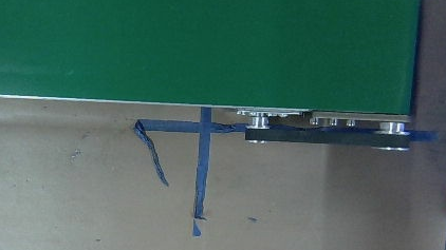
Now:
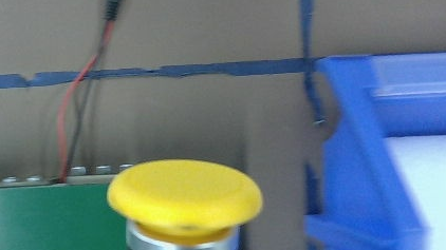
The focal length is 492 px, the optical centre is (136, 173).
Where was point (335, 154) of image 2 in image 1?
out of view
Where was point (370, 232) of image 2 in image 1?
out of view
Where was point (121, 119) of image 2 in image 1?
out of view
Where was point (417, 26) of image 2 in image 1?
out of view
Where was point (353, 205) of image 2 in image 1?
out of view
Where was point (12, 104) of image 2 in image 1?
out of view
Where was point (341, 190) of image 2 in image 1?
out of view
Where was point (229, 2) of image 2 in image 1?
out of view
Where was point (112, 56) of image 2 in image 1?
out of view
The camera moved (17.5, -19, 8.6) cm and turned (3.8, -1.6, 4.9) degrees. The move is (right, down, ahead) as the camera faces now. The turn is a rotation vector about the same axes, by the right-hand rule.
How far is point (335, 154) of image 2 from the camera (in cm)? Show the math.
Same point in image 1: out of view, so can't triangulate
Estimated depth ≈ 32.4 cm
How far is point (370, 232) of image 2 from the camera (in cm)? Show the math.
Same point in image 1: out of view, so can't triangulate
Estimated depth ≈ 25.5 cm
